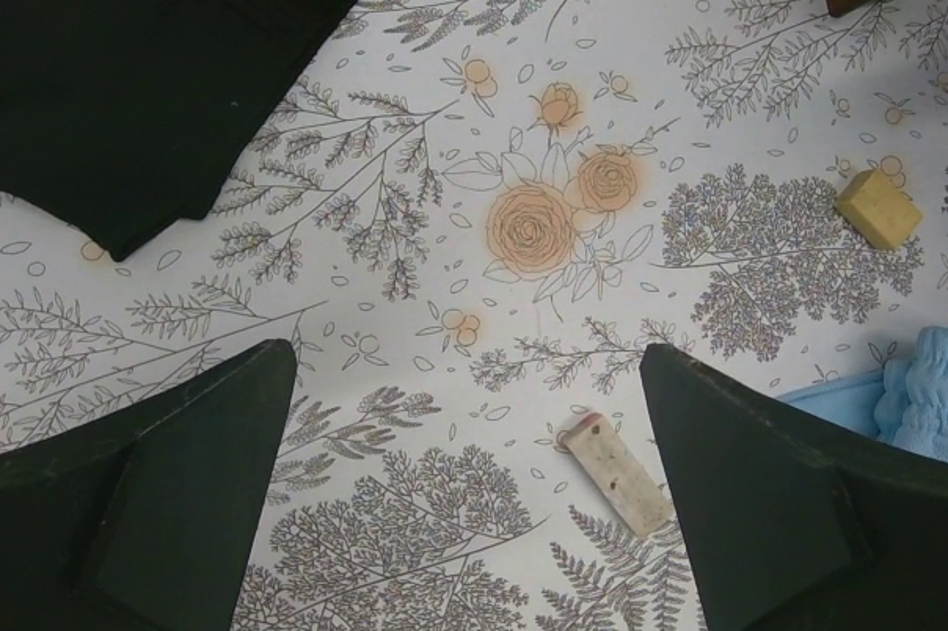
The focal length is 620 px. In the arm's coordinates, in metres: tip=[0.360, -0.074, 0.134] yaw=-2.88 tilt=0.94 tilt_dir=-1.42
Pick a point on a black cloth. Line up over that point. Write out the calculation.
Black cloth: pixel (151, 25)
Going straight down, the gripper lands at: (429, 337)
Error right in the image ≈ -0.109 m
Error up in the image ≈ 0.119 m
Image right, in the arm's axes = (cos(yaw), sin(yaw)) = (cos(-2.88), sin(-2.88)) = (-0.966, -0.259)
Image up, in the arm's axes = (-sin(yaw), cos(yaw)) = (0.259, -0.966)
Move = error right · image right + error up · image up = -0.109 · (-0.966, -0.259) + 0.119 · (0.259, -0.966) = (0.136, -0.087) m
Target = tip + move = (0.360, -0.074) + (0.136, -0.087) = (0.496, -0.161) m
Distance to move = √(0.136² + (-0.087)²) = 0.161 m
Lined up to begin with (within 0.02 m)? 0.161 ≥ 0.02, so no
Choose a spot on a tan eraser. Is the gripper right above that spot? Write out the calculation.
Tan eraser: pixel (595, 441)
Going straight down, the gripper lands at: (429, 337)
Error right in the image ≈ 0.070 m
Error up in the image ≈ -0.044 m
Image right, in the arm's axes = (cos(yaw), sin(yaw)) = (cos(-2.88), sin(-2.88)) = (-0.966, -0.259)
Image up, in the arm's axes = (-sin(yaw), cos(yaw)) = (0.259, -0.966)
Move = error right · image right + error up · image up = 0.070 · (-0.966, -0.259) + (-0.044) · (0.259, -0.966) = (-0.079, 0.024) m
Target = tip + move = (0.360, -0.074) + (-0.079, 0.024) = (0.281, -0.050) m
Distance to move = √((-0.079)² + 0.024²) = 0.083 m
Lined up (within 0.02 m)? 0.083 ≥ 0.02, so no
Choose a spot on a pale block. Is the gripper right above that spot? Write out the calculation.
Pale block: pixel (878, 209)
Going straight down, the gripper lands at: (429, 337)
Error right in the image ≈ 0.201 m
Error up in the image ≈ 0.059 m
Image right, in the arm's axes = (cos(yaw), sin(yaw)) = (cos(-2.88), sin(-2.88)) = (-0.966, -0.259)
Image up, in the arm's axes = (-sin(yaw), cos(yaw)) = (0.259, -0.966)
Move = error right · image right + error up · image up = 0.201 · (-0.966, -0.259) + 0.059 · (0.259, -0.966) = (-0.179, -0.109) m
Target = tip + move = (0.360, -0.074) + (-0.179, -0.109) = (0.181, -0.183) m
Distance to move = √((-0.179)² + (-0.109)²) = 0.210 m
Lined up (within 0.02 m)? 0.210 ≥ 0.02, so no
